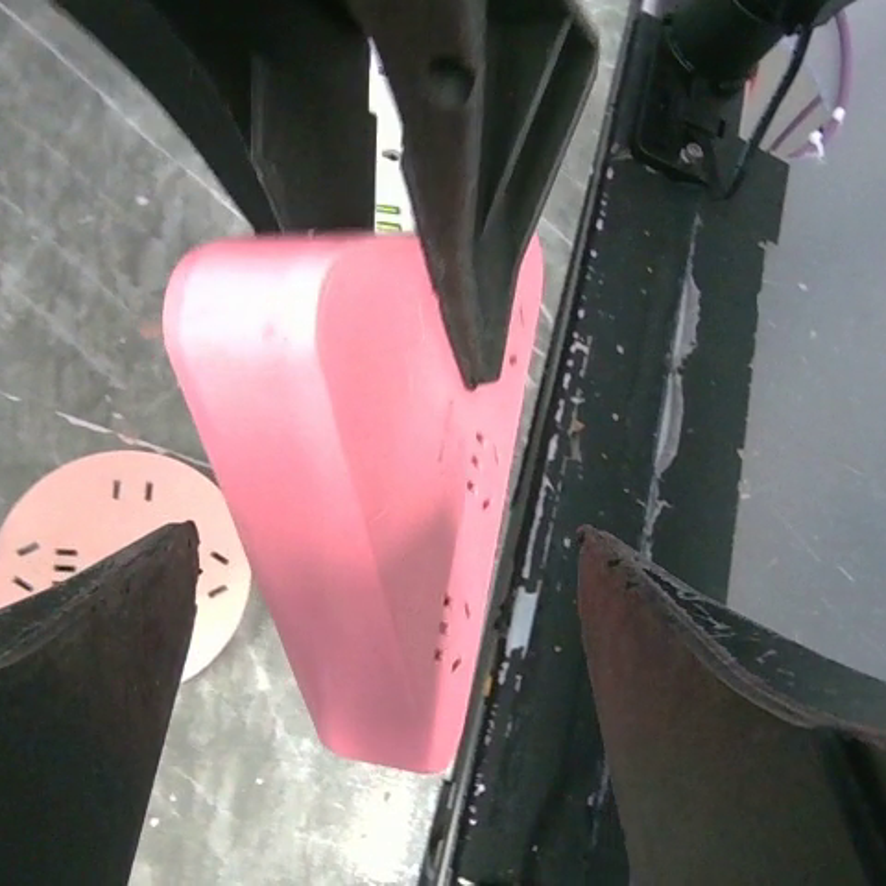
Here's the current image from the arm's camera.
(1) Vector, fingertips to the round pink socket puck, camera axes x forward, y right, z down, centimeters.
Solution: (17.7, -11.9, 0.1)
